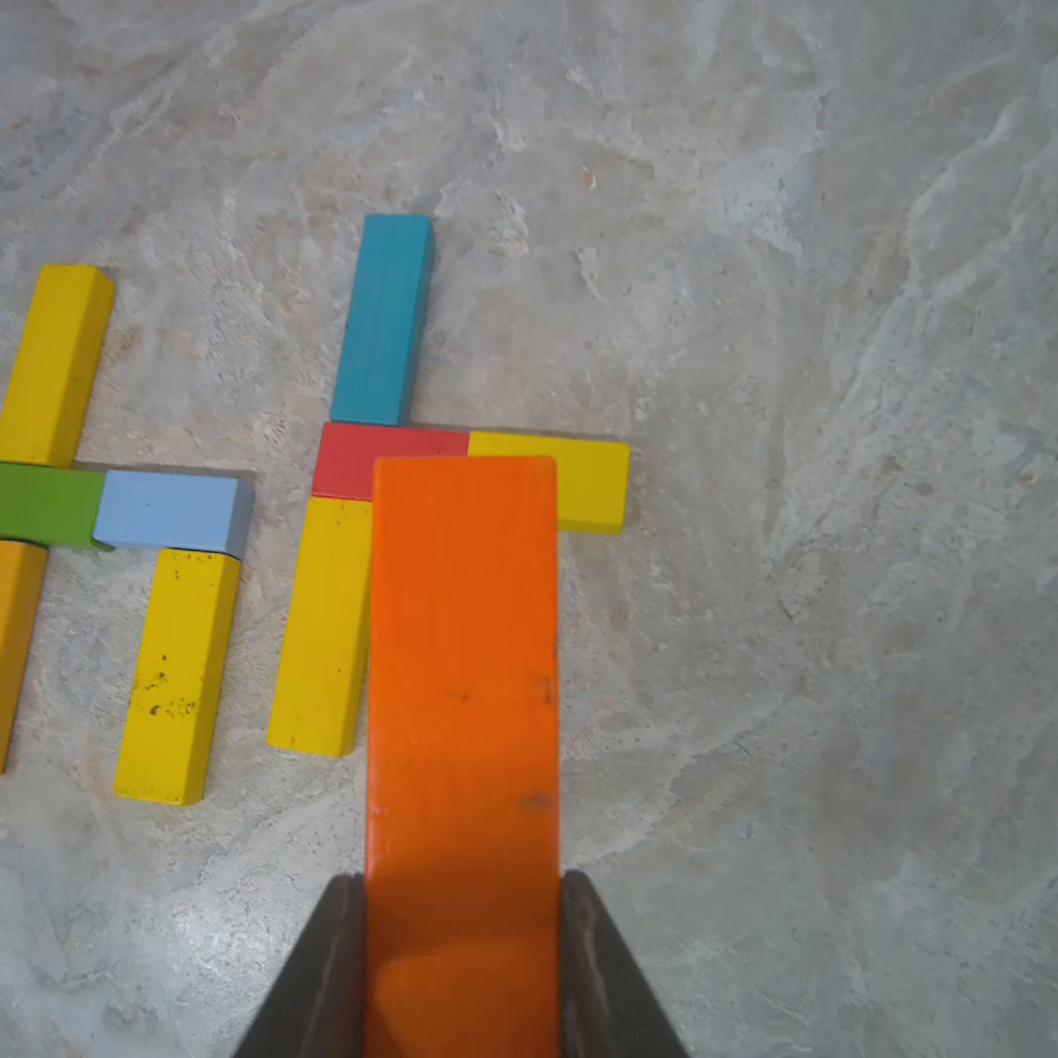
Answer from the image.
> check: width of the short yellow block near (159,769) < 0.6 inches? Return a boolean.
false
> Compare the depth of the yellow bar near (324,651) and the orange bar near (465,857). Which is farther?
the yellow bar
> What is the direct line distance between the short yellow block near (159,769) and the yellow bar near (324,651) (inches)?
2.9 inches
